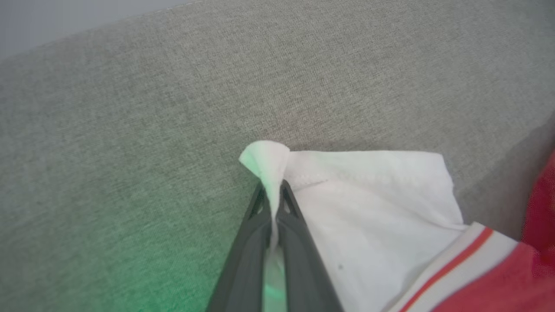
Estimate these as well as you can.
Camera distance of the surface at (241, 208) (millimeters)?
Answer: About 114 millimeters
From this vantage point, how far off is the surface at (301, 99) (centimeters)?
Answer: About 13.3 centimeters
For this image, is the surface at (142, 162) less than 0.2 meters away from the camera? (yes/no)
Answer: Yes
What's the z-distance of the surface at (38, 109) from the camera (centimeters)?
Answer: About 10.4 centimeters
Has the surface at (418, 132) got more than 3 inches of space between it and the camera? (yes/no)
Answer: Yes
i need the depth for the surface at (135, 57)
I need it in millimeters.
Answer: About 111 millimeters
